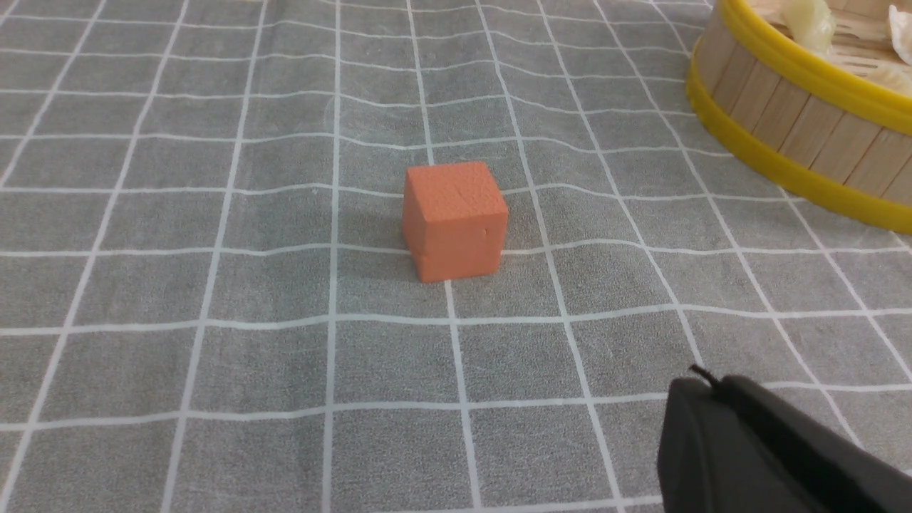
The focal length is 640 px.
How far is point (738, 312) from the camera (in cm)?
27.8
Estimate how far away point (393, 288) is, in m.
0.26
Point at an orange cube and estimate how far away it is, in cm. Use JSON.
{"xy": [454, 205], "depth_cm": 25.4}
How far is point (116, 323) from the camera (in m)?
0.23
